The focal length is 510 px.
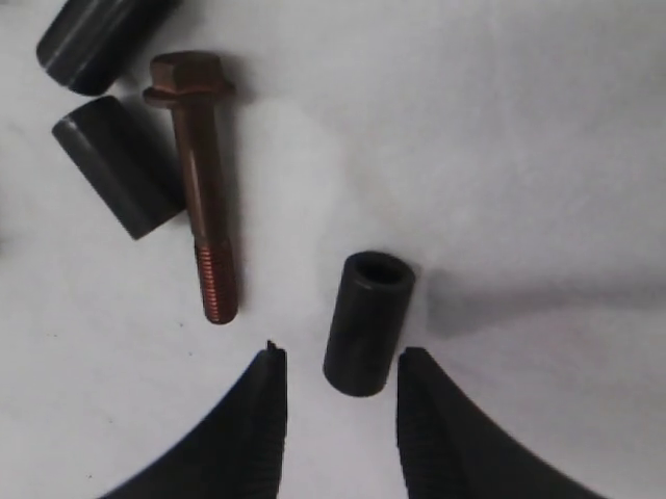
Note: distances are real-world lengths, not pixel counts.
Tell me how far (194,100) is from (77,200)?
6.1 centimetres

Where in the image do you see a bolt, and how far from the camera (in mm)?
(200, 187), 133 mm

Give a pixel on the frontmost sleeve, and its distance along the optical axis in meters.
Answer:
[366,323], 0.126 meters

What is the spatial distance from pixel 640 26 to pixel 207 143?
0.10 m

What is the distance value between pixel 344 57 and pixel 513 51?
0.04 m

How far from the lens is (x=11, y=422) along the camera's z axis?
20.7 cm

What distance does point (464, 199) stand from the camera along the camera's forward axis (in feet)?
0.41

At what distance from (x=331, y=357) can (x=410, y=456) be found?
0.133 feet

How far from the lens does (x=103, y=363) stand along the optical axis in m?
0.18

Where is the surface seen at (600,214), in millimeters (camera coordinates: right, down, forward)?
(60, -3, 118)

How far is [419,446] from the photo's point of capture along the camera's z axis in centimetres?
9.2

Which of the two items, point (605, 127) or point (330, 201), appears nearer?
point (605, 127)

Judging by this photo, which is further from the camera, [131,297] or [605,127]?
[131,297]

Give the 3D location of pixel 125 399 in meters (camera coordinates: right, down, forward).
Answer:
(-0.076, 0.061, 0.184)

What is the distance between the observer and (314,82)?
123mm

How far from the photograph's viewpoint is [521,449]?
77mm

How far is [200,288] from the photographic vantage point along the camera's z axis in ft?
0.48

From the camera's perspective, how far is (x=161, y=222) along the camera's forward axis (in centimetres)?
13.5

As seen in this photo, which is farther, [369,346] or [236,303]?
[236,303]
